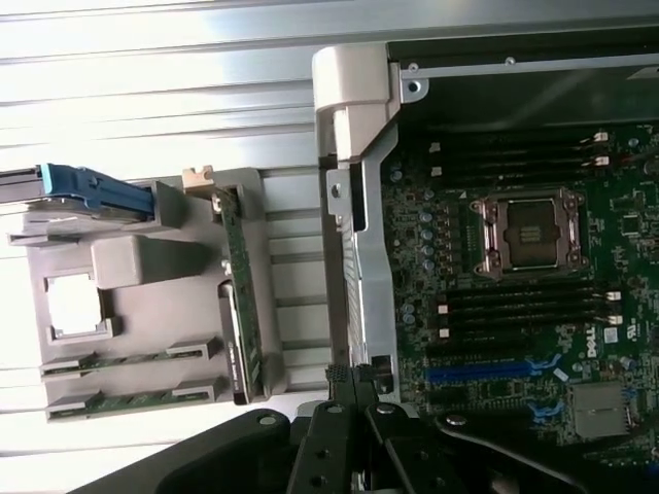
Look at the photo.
> What's the range from the camera to the processor socket at column 529, row 233? I need it in cm.
35.2 cm
> which of pixel column 642, row 101 and pixel column 496, row 83 does the camera see from farther away
Pixel column 642, row 101
> How far does pixel column 117, row 119 lie from the point of view of this shot? I need it in cm.
37.1 cm
> Pixel column 49, row 423 — depth? I need it in cm.
34.2 cm
> Does the camera see pixel column 405, row 62 at a greater distance than pixel column 534, row 402? Yes or no?
No
> please estimate depth for pixel column 213, row 365
I need it in cm.
36.1 cm
